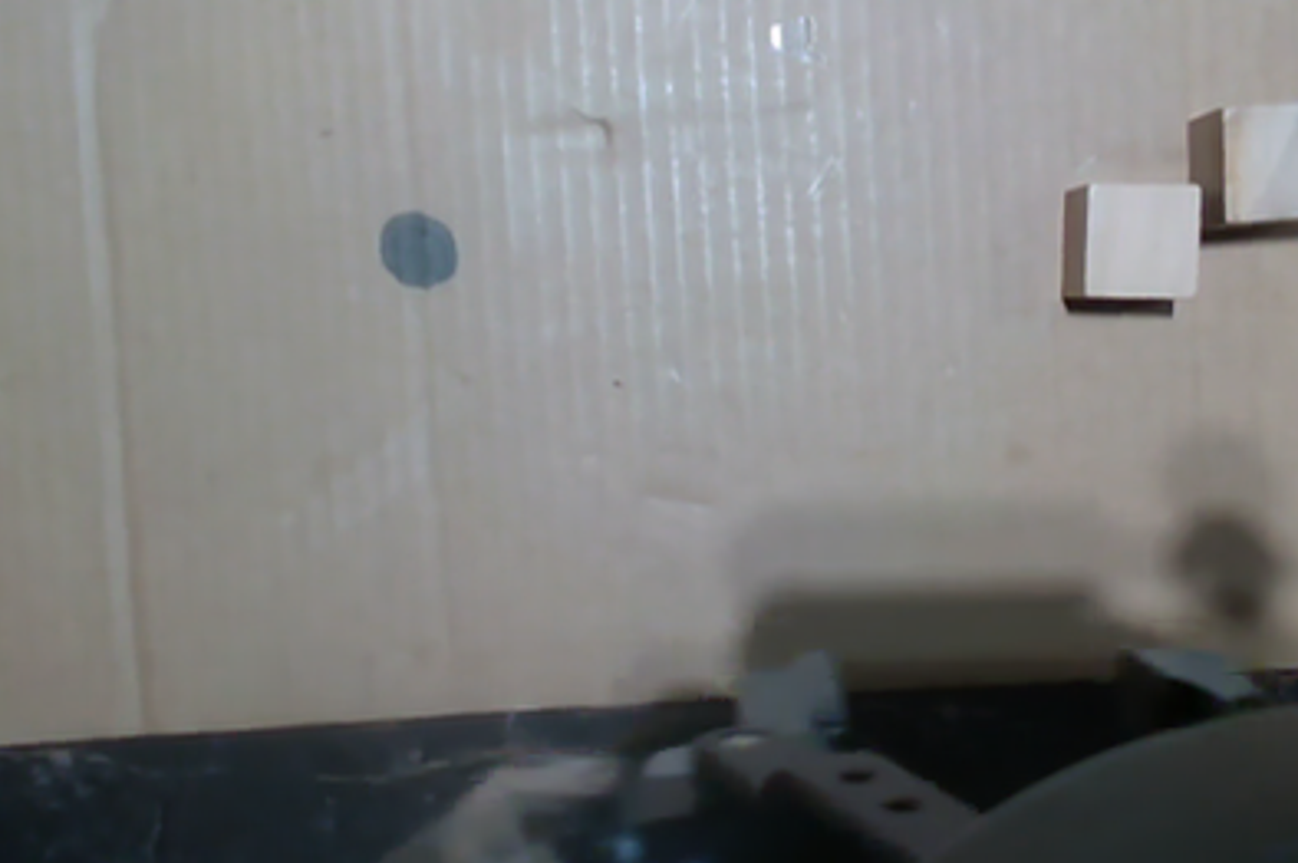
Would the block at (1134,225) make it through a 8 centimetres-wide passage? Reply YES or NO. YES
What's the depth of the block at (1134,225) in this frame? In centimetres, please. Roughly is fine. 39
